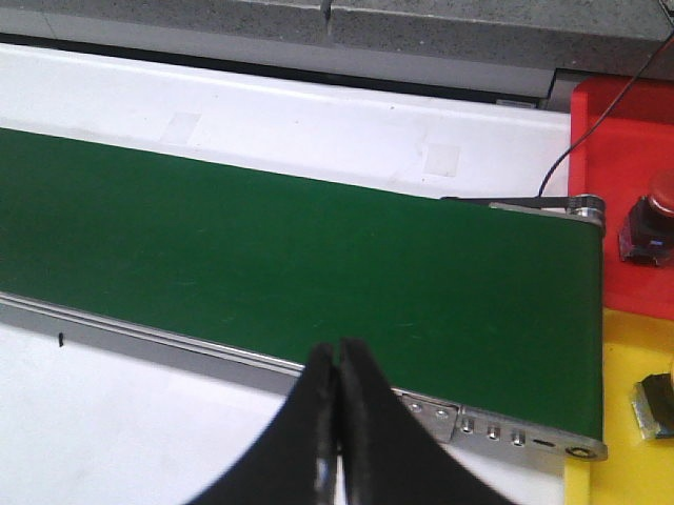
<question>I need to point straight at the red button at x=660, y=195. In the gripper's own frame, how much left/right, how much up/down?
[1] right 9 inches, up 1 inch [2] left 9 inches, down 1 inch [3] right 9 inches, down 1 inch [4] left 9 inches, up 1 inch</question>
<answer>[3] right 9 inches, down 1 inch</answer>
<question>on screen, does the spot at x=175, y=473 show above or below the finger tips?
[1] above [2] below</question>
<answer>[2] below</answer>
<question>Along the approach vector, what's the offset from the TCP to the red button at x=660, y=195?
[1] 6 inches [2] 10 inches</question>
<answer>[2] 10 inches</answer>
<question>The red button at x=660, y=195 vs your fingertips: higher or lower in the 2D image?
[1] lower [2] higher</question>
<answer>[2] higher</answer>
